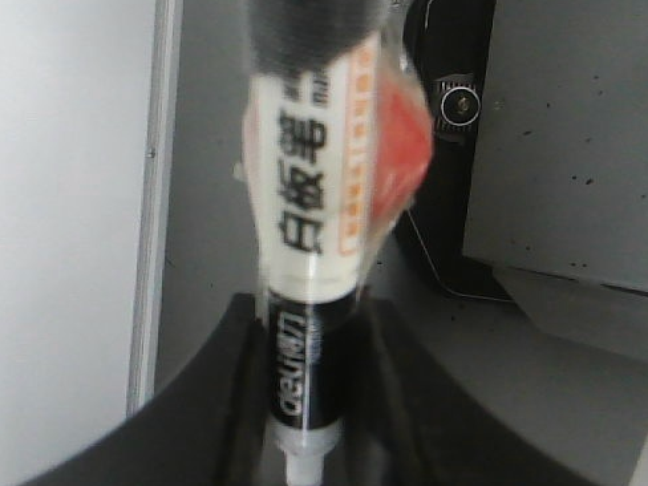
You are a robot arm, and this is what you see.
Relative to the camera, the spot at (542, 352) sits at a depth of 1067 millimeters.
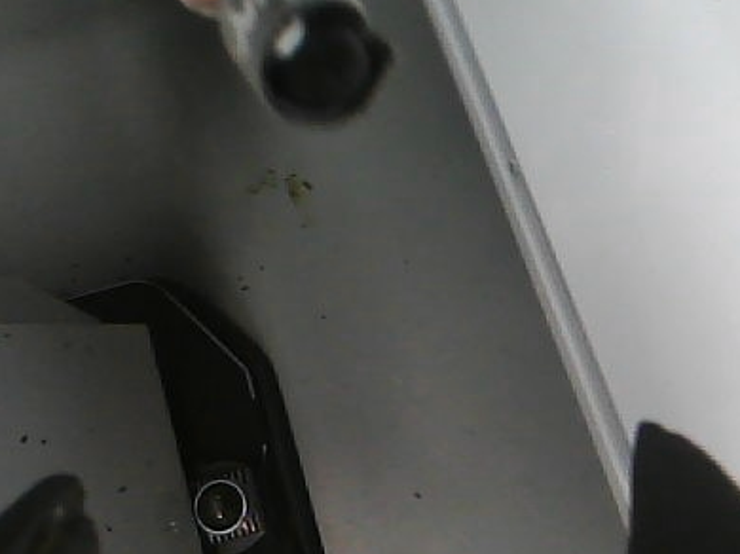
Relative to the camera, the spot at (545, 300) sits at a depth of 406 millimeters.
